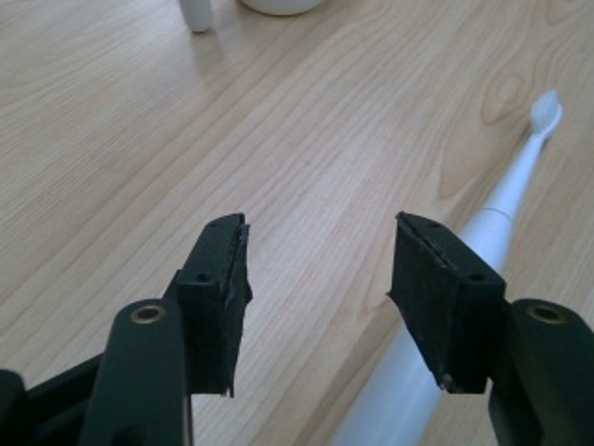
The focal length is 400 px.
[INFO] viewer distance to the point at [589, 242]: 19.6 cm.
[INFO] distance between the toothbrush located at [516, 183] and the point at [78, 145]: 22.2 cm.
